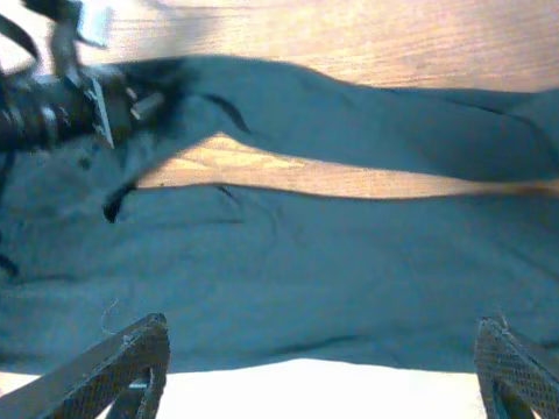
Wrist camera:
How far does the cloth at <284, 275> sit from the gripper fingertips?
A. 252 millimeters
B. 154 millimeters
A.
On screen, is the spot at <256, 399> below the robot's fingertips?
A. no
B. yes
B.
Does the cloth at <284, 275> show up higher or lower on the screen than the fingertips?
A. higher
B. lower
A.
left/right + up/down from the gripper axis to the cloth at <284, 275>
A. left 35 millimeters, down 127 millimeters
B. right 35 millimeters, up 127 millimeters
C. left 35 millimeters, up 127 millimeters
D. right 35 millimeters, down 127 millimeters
A.
